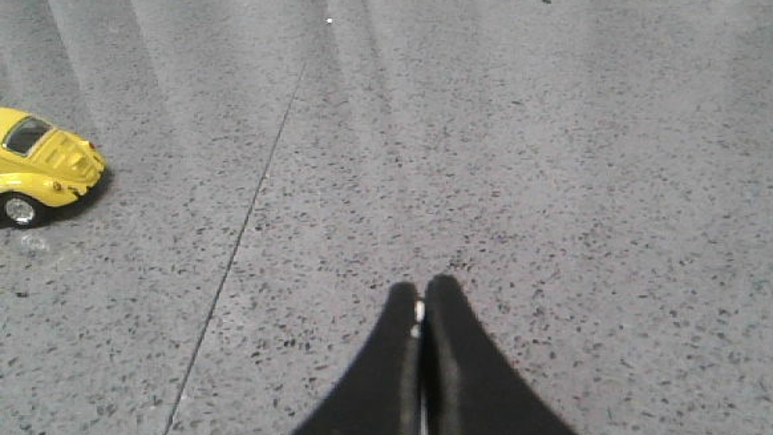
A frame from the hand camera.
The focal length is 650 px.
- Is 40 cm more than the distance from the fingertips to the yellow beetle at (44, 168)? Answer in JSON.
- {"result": true}
